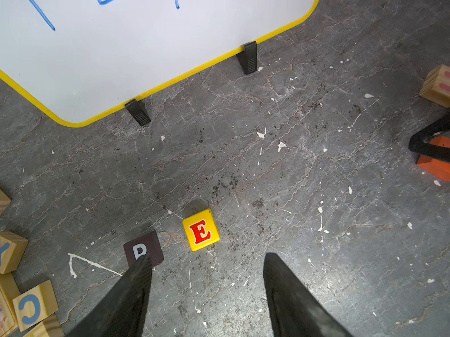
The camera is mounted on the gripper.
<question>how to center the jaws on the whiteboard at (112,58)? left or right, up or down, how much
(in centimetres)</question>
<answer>9cm left / 9cm up.</answer>
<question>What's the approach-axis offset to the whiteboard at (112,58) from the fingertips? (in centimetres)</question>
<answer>About 13cm.</answer>
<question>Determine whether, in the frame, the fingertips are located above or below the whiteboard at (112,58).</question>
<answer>Below.</answer>
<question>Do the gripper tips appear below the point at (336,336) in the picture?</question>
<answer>No.</answer>
